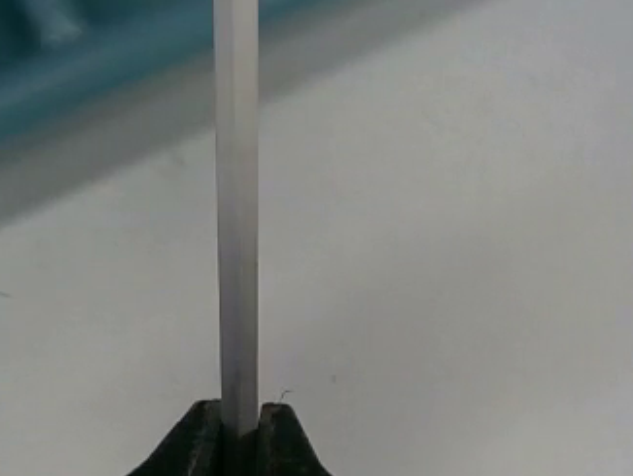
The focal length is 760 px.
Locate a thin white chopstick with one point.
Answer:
(237, 146)

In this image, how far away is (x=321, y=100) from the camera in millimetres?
362

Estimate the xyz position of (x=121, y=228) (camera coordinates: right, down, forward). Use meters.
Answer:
(-0.087, -0.004, 0.336)

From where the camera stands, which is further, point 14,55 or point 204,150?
point 204,150

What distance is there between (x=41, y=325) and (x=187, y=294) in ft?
0.217

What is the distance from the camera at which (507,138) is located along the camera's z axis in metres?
0.389

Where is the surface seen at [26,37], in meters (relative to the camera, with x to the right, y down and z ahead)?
(-0.114, -0.078, 0.300)

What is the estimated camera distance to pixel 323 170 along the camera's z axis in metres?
0.362

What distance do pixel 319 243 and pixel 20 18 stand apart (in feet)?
0.521

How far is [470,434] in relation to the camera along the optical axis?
385 mm

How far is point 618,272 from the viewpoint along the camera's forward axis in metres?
0.408

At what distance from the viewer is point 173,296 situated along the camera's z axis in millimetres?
343

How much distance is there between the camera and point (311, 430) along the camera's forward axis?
36.1cm

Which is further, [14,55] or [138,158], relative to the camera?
[138,158]

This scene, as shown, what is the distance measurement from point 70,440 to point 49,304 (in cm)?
6.3

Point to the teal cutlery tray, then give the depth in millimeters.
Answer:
(41, 68), 241 millimeters

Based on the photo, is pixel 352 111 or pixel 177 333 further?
pixel 352 111

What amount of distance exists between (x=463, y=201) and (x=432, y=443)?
12.2cm

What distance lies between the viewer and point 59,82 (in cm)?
24.3
